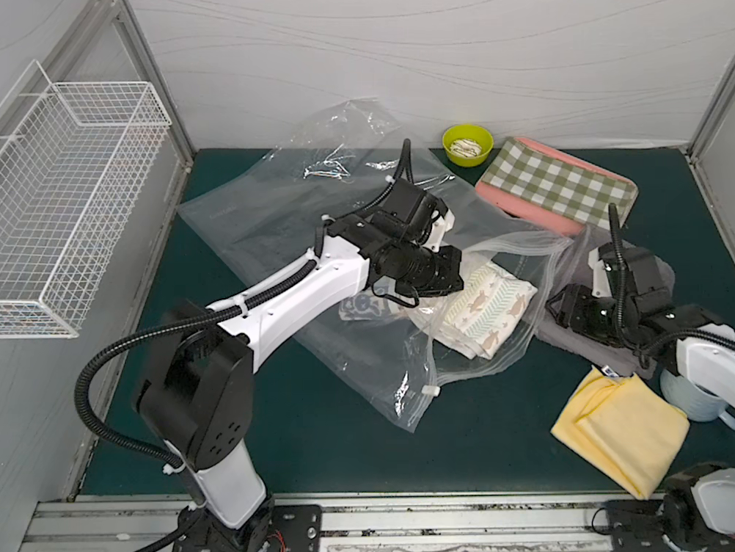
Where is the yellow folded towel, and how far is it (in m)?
(626, 427), 0.840 m
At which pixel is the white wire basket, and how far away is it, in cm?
(21, 238), 69.7 cm
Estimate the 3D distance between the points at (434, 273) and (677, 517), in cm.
43.0
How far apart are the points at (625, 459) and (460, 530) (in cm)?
26.5
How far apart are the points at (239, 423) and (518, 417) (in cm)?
51.7
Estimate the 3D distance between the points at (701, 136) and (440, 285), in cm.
82.2
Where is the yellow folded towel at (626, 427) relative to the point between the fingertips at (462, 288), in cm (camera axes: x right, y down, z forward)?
25.7, 21.7, -0.9
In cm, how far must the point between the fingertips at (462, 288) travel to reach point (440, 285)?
10.6
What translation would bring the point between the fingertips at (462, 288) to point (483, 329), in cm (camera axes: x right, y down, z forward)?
4.0, 8.0, 6.4
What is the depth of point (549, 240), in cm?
93.2
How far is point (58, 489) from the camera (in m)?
0.834
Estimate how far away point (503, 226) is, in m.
1.052
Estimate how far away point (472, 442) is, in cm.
83.2
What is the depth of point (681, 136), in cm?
126.9
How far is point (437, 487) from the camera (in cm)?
79.8
